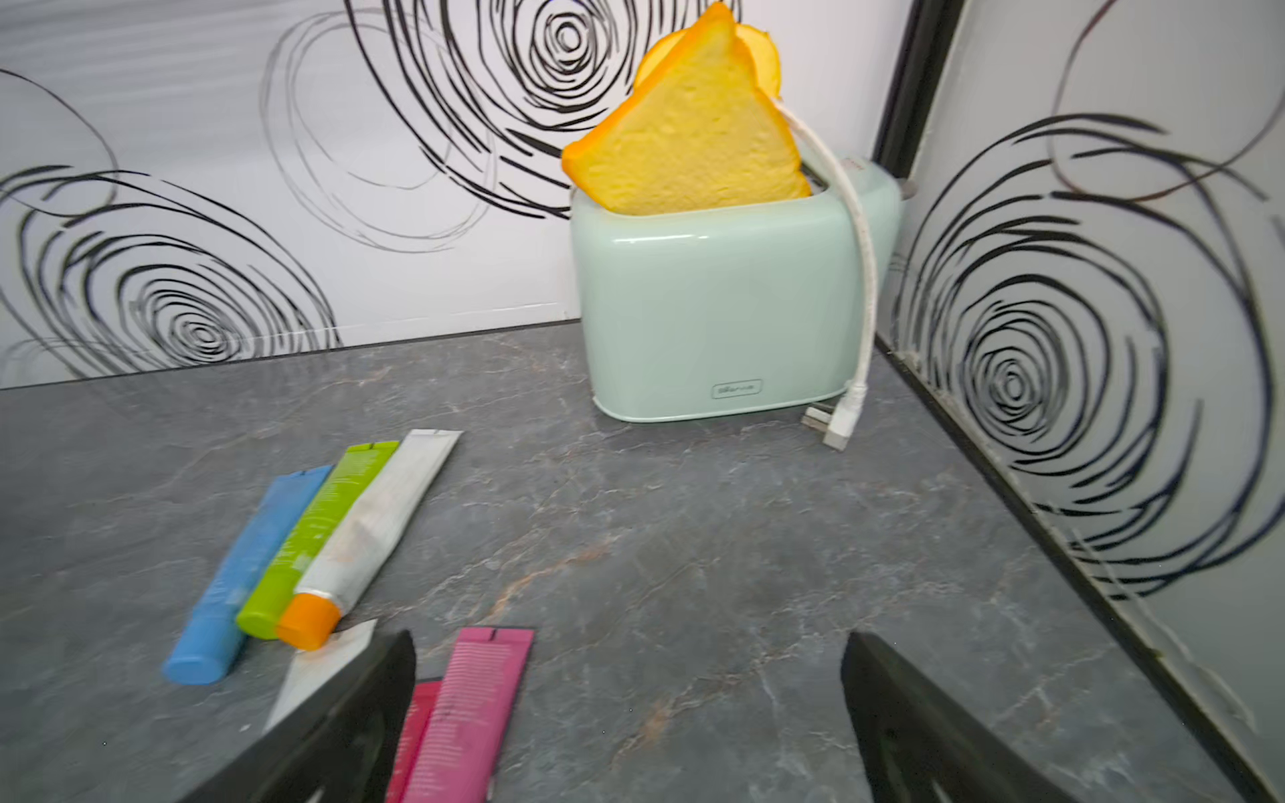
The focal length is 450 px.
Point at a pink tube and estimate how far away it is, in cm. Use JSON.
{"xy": [473, 708], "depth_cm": 23.1}
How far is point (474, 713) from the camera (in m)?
0.23
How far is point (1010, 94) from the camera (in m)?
0.34
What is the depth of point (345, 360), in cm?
48.8
